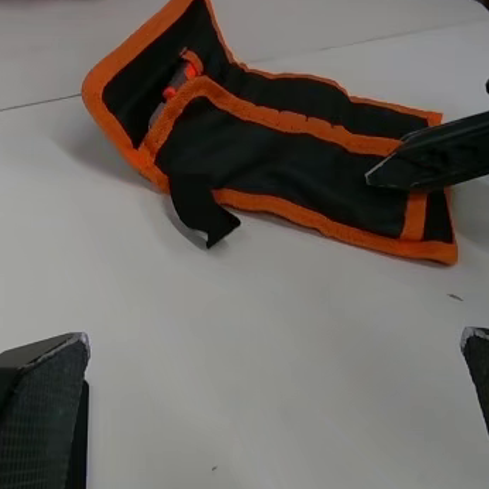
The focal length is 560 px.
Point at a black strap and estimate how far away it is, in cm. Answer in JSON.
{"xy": [198, 211], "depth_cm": 25.7}
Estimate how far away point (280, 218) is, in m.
0.275
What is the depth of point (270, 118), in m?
0.318
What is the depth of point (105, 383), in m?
0.185
